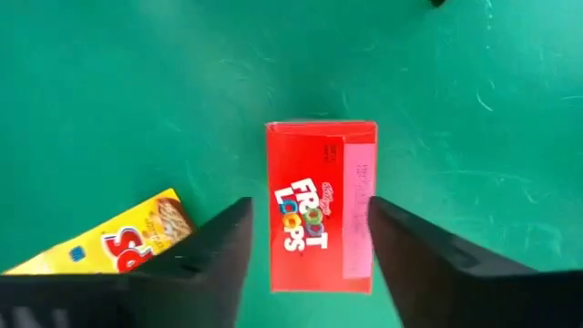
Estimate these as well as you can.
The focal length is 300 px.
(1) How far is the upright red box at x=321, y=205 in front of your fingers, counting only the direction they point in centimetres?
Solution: 0.7 centimetres
